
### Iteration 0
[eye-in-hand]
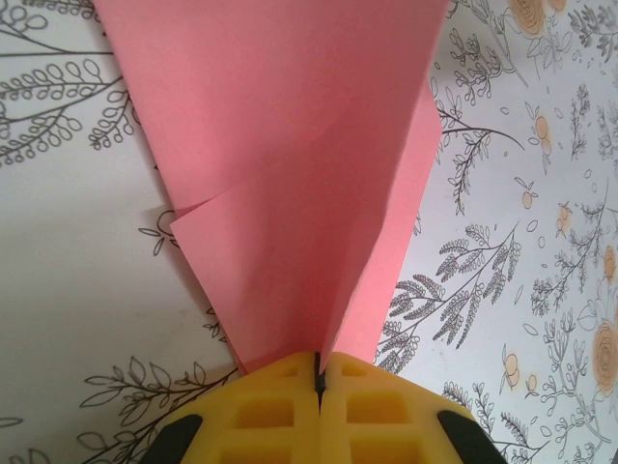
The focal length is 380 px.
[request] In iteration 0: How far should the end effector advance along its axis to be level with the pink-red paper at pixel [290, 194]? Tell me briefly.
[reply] The pink-red paper at pixel [290, 194]: 2.1 centimetres.

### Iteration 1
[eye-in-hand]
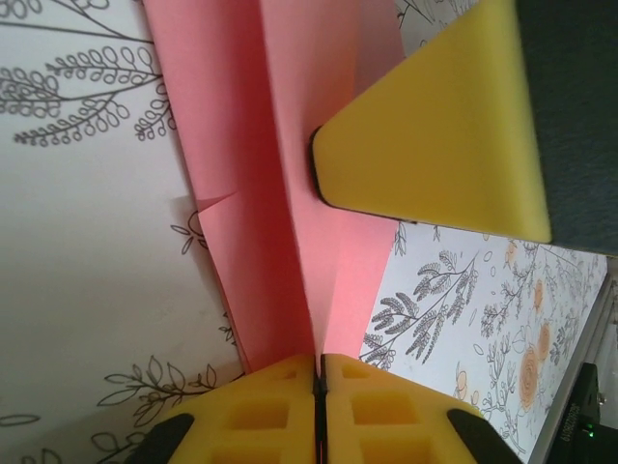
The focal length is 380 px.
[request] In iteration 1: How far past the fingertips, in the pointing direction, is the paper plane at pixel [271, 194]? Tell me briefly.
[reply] The paper plane at pixel [271, 194]: 1.2 centimetres.

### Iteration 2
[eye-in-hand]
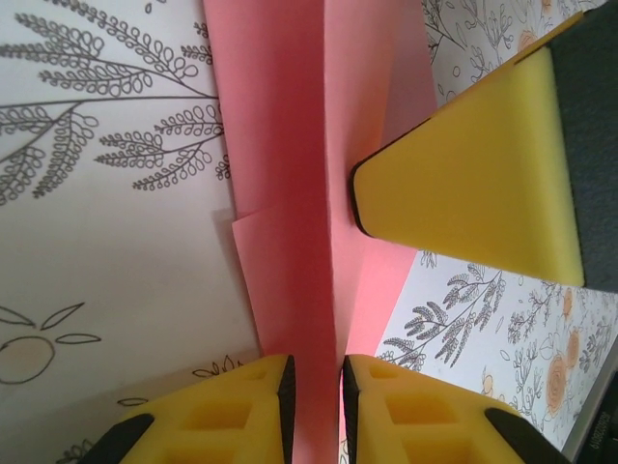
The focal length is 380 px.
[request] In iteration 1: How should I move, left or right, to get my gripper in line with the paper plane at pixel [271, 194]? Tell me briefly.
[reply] Pretty sure it's left.
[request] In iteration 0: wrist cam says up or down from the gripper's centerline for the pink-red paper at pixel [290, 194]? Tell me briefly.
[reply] Nudge it up.
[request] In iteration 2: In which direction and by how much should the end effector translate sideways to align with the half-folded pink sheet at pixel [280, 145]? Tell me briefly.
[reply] 0.9 centimetres to the left, more or less.
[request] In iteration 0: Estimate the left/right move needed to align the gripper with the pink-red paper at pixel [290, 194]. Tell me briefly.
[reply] Best guess: 0.8 centimetres to the left.
